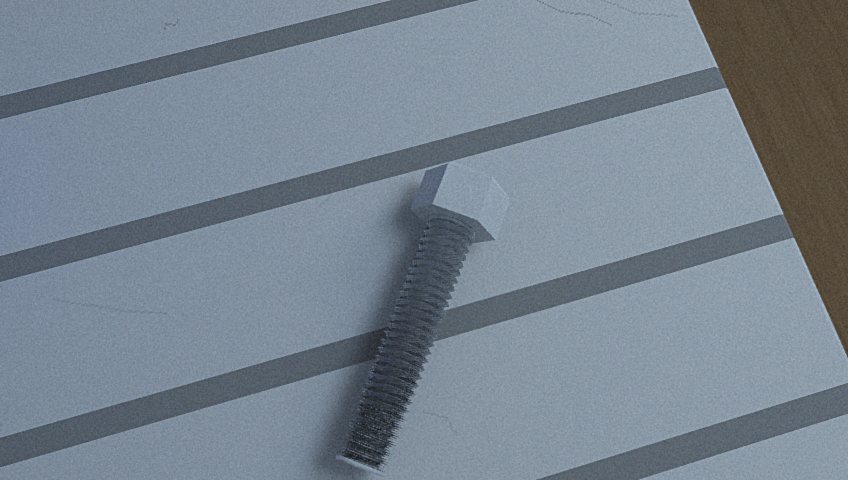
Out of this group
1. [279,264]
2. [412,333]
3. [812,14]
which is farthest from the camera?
[812,14]

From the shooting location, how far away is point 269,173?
10.46 inches

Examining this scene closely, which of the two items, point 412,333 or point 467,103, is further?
point 467,103

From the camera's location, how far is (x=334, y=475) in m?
0.238

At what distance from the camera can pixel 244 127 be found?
0.270 meters

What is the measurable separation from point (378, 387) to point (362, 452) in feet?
0.062

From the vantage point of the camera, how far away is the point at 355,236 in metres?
0.260

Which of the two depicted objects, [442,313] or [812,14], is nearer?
[442,313]

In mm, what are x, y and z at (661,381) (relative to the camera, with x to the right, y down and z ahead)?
(75, 45, 247)

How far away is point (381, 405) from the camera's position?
227mm

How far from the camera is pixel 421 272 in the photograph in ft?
0.783

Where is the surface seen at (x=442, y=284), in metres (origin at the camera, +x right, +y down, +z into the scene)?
(0.006, 0.013, 0.237)

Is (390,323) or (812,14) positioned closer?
(390,323)

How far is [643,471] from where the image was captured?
239 mm

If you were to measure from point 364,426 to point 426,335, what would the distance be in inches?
1.28

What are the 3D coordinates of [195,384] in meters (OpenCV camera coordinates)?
(-0.072, 0.045, 0.245)

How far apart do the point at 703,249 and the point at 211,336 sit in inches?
6.43

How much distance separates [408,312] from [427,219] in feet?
0.112

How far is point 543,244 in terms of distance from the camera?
0.852 feet

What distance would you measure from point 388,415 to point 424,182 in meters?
0.074

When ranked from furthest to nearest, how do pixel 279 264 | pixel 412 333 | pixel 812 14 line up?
1. pixel 812 14
2. pixel 279 264
3. pixel 412 333

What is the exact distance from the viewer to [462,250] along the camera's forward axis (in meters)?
0.244

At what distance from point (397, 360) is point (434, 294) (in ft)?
0.074
